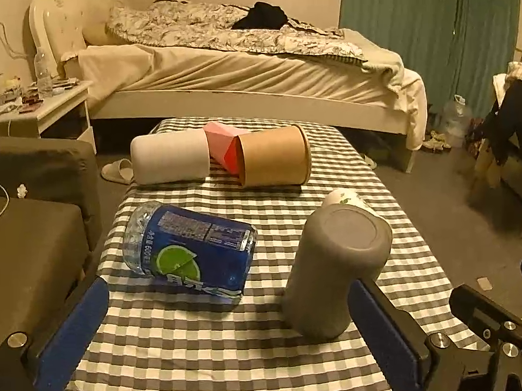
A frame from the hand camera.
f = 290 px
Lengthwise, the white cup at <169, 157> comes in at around 10.3 cm.
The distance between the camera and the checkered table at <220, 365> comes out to 20.1 cm.
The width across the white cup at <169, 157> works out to 6.9 cm.
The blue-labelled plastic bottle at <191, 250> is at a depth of 23.0 cm.
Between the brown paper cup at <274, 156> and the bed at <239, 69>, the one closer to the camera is the brown paper cup.
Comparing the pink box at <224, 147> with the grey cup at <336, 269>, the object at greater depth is the pink box.
